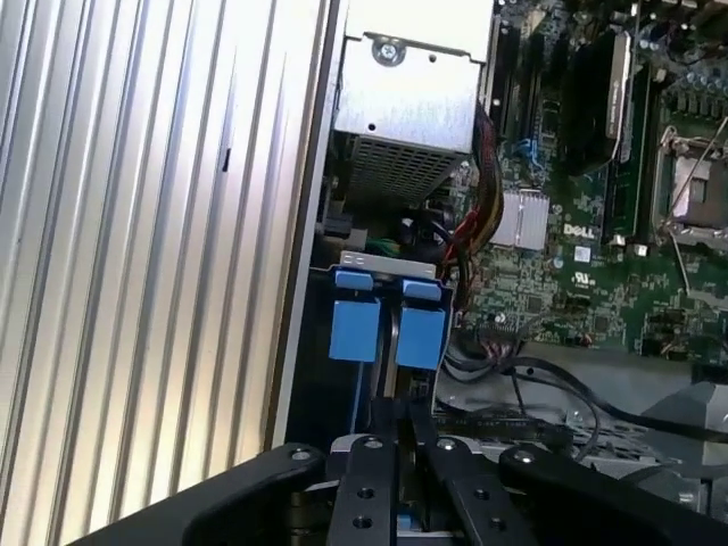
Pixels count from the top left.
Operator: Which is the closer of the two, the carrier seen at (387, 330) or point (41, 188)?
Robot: The carrier seen at (387, 330).
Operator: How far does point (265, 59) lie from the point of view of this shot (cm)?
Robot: Roughly 37.1 centimeters.
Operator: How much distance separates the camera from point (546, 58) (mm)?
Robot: Roughly 361 millimeters.
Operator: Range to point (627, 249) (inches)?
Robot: Roughly 13.6 inches.
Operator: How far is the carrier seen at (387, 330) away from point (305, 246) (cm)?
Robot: Roughly 5.8 centimeters.
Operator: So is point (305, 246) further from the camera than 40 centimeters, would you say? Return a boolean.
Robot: False
